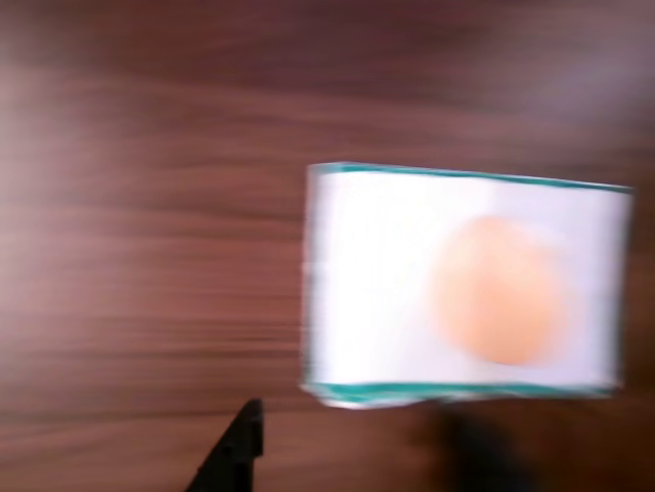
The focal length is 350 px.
Question: Please tell me the depth of the sheet at pixel [368, 287] as seen from the camera. I need it in cm. Reply in plain English.
Answer: Seen from the camera, the sheet at pixel [368, 287] lies at a depth of 20.5 cm.

Question: Let me know the depth of the spot at pixel [446, 404]. I need it in cm. Reply in plain English.
Answer: The z-distance from the camera to the spot at pixel [446, 404] is 21.3 cm.

Question: distance camera the spot at pixel [585, 311]
I need it in cm. Reply in plain English.
Answer: The image puts the spot at pixel [585, 311] at a depth of 22.9 cm.

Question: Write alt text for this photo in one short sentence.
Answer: A blurry view of a white rectangle with green edges and an orange round shape, lying on a dark brown wood-grain surface.

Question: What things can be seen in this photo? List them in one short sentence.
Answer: There is a white rectangular item with green edges and an orange round shape on it, a brown wood-grain surface, and dark gripper tips at the bottom edge.

Question: Tell me the distance from the viewpoint to the spot at pixel [582, 240]. I need it in cm. Reply in plain English.
Answer: The depth of the spot at pixel [582, 240] is 23.0 cm.

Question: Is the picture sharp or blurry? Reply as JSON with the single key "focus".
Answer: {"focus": "blurry"}

